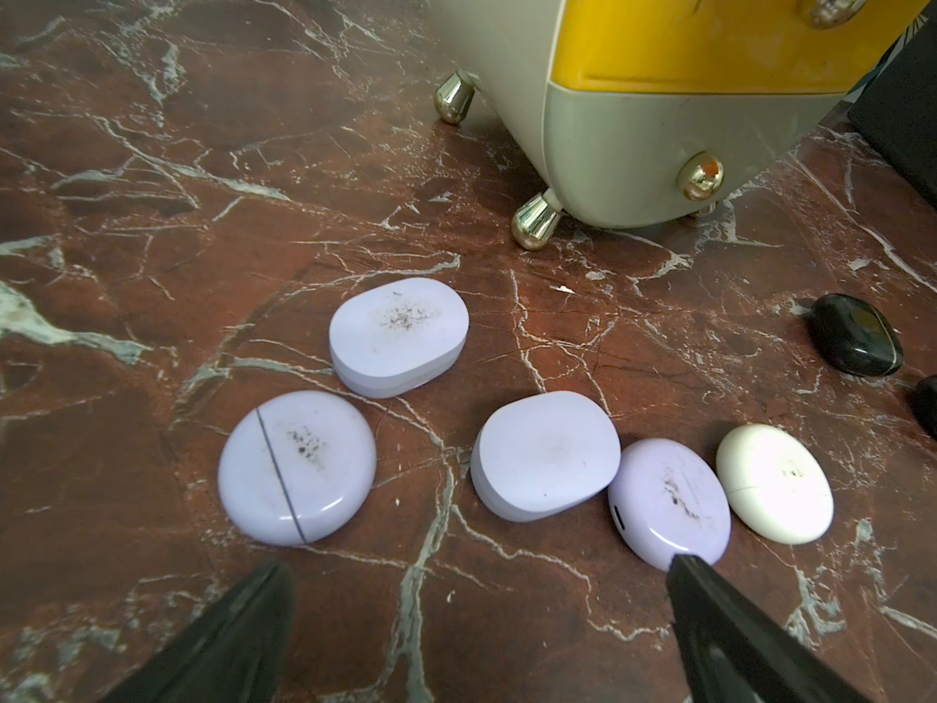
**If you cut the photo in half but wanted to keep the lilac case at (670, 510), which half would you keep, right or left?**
right

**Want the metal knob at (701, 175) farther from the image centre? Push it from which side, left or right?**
left

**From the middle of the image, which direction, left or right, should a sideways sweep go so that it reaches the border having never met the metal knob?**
left

